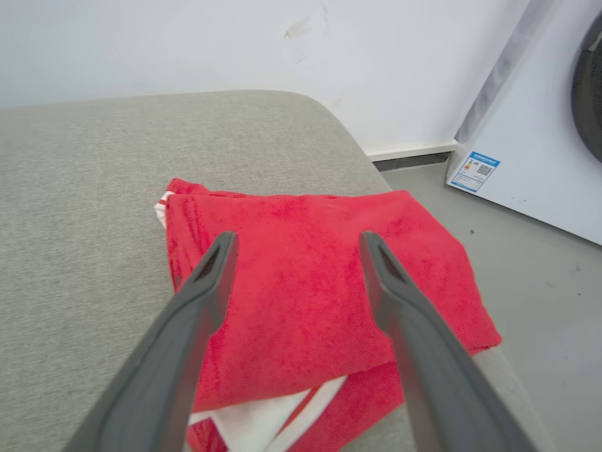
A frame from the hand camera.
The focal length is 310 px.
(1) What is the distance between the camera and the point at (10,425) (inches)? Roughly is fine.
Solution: Its depth is about 6 in.
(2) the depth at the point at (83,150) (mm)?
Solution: I'd estimate 277 mm.
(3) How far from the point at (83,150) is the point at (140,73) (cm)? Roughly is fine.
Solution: Close to 31 cm.
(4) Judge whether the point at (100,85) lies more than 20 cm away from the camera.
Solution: Yes.
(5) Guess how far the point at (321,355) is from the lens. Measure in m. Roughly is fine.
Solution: Its depth is about 0.17 m.
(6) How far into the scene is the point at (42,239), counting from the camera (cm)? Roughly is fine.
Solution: Maybe 21 cm.
